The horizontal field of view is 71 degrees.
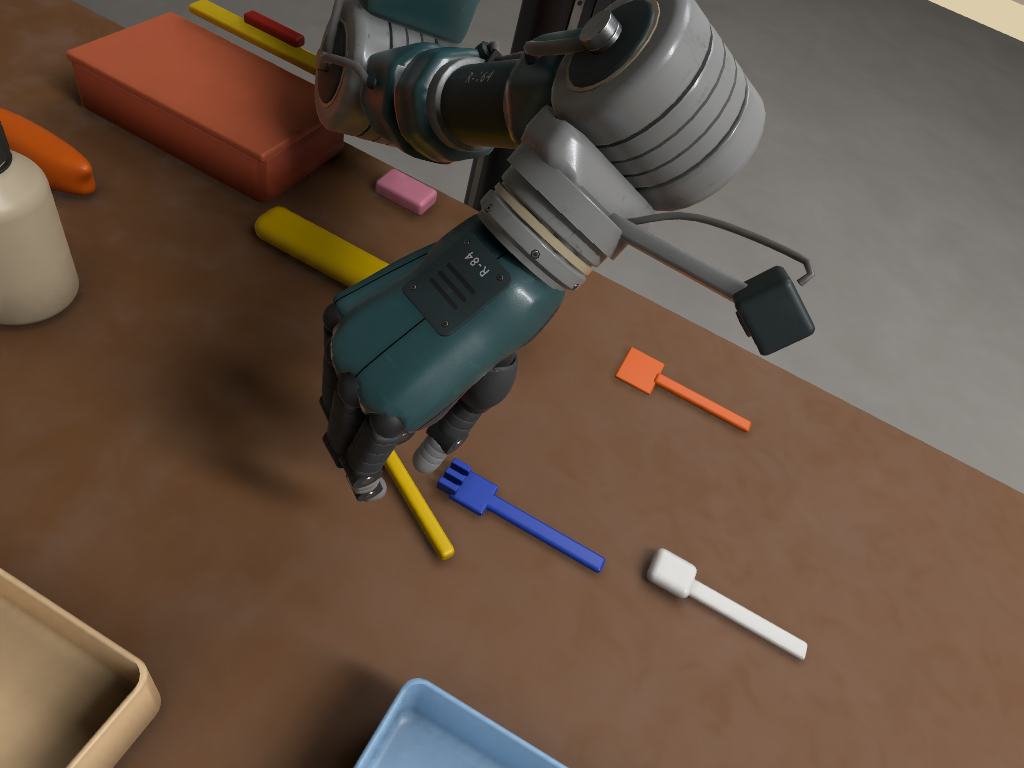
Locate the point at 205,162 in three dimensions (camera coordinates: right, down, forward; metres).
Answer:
(-0.258, -0.187, 0.606)

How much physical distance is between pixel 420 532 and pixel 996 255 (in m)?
3.003

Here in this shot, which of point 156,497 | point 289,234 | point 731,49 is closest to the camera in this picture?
point 156,497

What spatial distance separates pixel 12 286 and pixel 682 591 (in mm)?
469

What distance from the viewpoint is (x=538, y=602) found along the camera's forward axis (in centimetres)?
44.7

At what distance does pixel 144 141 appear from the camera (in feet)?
2.060

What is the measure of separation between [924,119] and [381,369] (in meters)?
3.838

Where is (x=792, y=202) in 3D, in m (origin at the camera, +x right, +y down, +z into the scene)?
(1.020, -0.660, 2.616)

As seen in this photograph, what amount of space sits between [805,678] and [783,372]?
27.0 cm

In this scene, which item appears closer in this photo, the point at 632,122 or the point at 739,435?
the point at 632,122

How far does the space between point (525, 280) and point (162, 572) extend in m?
0.271

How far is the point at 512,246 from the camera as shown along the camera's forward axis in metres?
0.307

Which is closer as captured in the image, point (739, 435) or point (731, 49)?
point (739, 435)

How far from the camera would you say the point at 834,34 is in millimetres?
3773

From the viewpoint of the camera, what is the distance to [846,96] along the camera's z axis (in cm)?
331.4

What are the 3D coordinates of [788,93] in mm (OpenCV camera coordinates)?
(1225, -1288, 3189)

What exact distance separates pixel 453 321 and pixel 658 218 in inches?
3.85

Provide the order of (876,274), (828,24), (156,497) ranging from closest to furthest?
(156,497)
(876,274)
(828,24)

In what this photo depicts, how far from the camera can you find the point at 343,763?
0.368 m

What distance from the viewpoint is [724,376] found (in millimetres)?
613

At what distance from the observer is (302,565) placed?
1.402 ft

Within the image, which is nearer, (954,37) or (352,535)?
(352,535)

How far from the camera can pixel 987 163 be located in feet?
10.545
